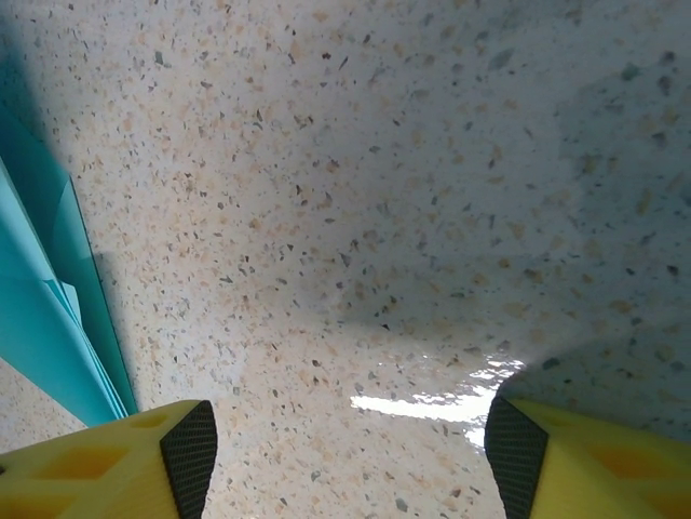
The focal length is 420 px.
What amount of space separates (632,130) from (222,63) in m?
0.096

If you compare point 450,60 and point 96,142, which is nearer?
point 450,60

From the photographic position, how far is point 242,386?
13.8 centimetres

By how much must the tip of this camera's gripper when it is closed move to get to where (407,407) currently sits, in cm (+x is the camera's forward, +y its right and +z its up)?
(1.2, 1.4, -0.1)

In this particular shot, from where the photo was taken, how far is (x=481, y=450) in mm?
97

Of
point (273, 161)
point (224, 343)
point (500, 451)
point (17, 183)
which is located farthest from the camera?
point (17, 183)

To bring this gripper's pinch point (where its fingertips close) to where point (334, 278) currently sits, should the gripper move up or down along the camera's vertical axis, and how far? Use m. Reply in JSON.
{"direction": "up", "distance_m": 0.031}

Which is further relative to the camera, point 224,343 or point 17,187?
point 17,187

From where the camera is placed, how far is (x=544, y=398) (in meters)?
0.087

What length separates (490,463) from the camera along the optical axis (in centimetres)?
9.4

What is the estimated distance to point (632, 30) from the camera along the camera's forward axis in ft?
0.217

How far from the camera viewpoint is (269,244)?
117mm

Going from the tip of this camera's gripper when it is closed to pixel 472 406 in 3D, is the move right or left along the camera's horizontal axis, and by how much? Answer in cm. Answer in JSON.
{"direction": "right", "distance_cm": 2.7}

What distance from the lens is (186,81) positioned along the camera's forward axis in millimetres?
120

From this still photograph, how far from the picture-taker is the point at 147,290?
0.508 feet

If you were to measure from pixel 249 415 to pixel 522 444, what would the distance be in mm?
91

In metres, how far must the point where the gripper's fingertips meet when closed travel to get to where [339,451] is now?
0.034

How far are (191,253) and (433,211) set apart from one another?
0.083 m

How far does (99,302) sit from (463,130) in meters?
0.158

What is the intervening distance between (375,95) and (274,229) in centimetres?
4.4

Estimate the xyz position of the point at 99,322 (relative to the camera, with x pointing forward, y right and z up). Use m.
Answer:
(0.173, -0.102, -0.024)

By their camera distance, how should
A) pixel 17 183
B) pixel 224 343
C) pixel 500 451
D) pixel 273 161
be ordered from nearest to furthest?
pixel 500 451, pixel 273 161, pixel 224 343, pixel 17 183

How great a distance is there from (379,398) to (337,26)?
0.089 meters

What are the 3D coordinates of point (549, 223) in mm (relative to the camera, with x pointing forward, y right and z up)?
(79, 38, 8)

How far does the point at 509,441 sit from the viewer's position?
8.3cm

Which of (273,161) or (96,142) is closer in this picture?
(273,161)

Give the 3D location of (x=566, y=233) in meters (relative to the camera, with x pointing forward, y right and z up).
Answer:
(0.078, 0.040, 0.006)
